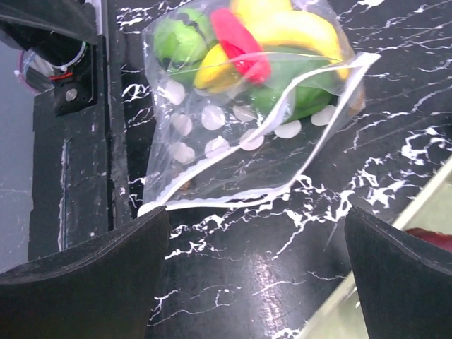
To keep clear of the yellow toy banana @ 296,28, which way should the gripper head, left or right, from the camera's view? left
Swiping the yellow toy banana @ 296,28 toward the gripper: right or left, from the camera's view? left
